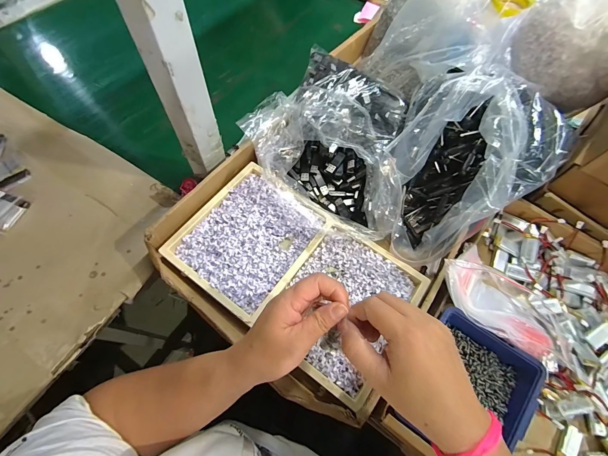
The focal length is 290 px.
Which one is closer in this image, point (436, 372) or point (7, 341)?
point (436, 372)

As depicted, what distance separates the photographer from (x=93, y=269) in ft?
1.364

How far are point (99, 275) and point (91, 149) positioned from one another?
0.232 m

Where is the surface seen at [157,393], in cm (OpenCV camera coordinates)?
(-13.8, 15.6, 27.6)

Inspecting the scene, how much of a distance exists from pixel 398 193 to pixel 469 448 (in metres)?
0.289

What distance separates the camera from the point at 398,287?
405 millimetres

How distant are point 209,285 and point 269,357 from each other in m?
0.177

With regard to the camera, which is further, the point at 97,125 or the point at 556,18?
the point at 97,125

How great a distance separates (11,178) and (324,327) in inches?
21.66

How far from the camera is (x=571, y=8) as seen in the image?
411 mm

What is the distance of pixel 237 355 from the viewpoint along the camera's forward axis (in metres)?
0.250

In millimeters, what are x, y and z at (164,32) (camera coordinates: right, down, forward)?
(-125, -176, 264)

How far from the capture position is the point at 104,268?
0.420 meters

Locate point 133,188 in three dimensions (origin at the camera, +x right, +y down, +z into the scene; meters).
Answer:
(-0.277, -0.065, 0.477)

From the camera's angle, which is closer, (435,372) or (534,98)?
(435,372)

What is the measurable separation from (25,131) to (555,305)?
2.892ft

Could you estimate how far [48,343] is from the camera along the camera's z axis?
374 mm

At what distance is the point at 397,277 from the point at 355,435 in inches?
10.75

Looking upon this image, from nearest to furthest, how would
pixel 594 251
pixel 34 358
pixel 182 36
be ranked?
pixel 182 36, pixel 34 358, pixel 594 251

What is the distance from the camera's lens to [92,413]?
273 mm

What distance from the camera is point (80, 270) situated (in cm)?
41.4

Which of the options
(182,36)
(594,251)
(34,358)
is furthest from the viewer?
(594,251)

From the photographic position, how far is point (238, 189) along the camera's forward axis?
1.484 ft
